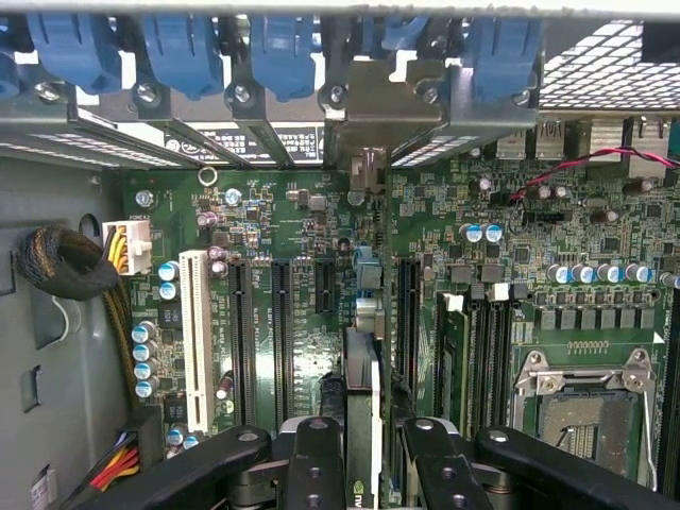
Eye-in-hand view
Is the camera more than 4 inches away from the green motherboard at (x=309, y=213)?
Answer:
Yes.
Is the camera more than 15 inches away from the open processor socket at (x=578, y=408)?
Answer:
No.
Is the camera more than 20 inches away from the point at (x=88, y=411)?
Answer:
No.
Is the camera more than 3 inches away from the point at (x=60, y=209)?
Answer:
Yes.
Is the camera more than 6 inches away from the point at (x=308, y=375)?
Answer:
Yes.
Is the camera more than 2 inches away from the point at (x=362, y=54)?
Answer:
Yes.
